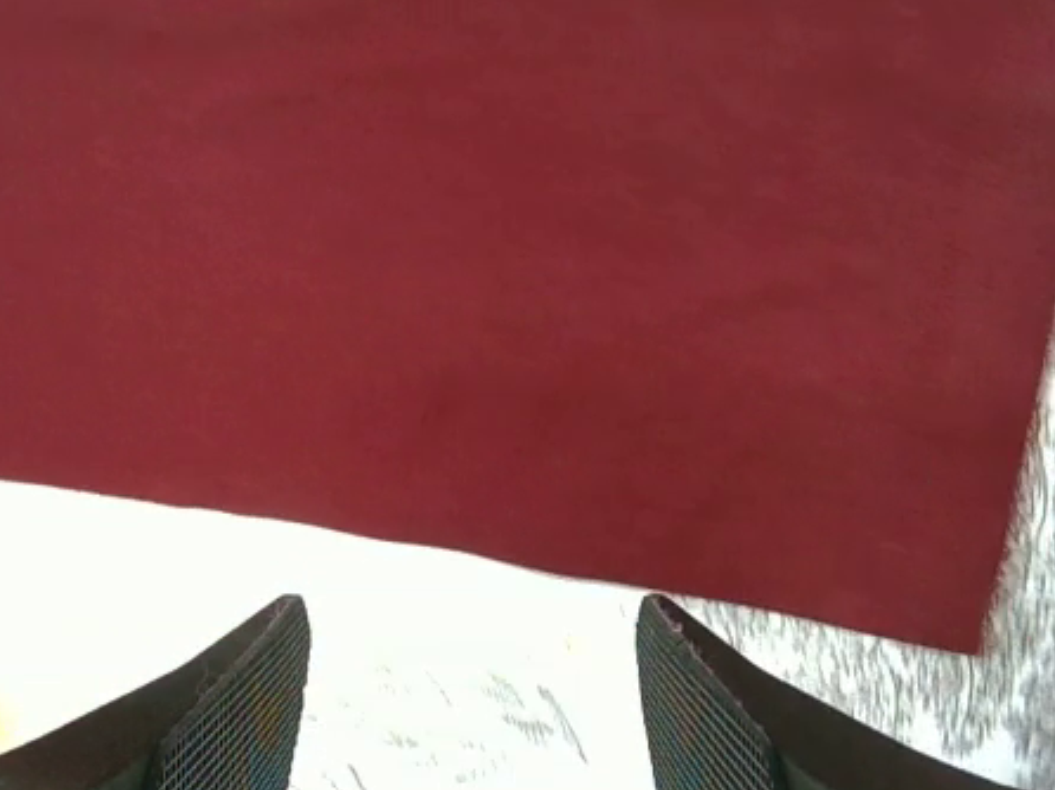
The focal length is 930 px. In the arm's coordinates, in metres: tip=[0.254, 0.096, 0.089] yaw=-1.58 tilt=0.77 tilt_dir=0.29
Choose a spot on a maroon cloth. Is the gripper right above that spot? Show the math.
Maroon cloth: pixel (580, 247)
Where the gripper would land: (562, 530)
Error right in the image ≈ 0.003 m
Error up in the image ≈ 0.066 m
Image right, in the arm's axes = (cos(yaw), sin(yaw)) = (cos(-1.58), sin(-1.58)) = (-0.009, -1.000)
Image up, in the arm's axes = (-sin(yaw), cos(yaw)) = (1.000, -0.009)
Move = error right × image right + error up × image up = 0.003 × (-0.009, -1.000) + 0.066 × (1.000, -0.009) = (0.066, -0.004) m
Target = tip + move = (0.254, 0.096) + (0.066, -0.004) = (0.320, 0.092) m
Distance to move = √(0.066² + (-0.004)²) = 0.066 m
Lined up (within 0.02 m)? 0.066 ≥ 0.02, so no
